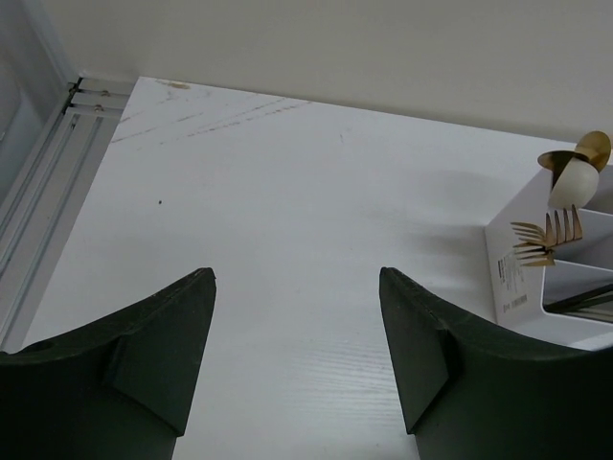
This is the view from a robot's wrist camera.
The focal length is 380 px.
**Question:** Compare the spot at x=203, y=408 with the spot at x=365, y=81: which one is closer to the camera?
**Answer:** spot at x=203, y=408

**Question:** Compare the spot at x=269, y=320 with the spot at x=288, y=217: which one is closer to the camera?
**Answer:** spot at x=269, y=320

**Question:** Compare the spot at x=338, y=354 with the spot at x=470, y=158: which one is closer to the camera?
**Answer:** spot at x=338, y=354

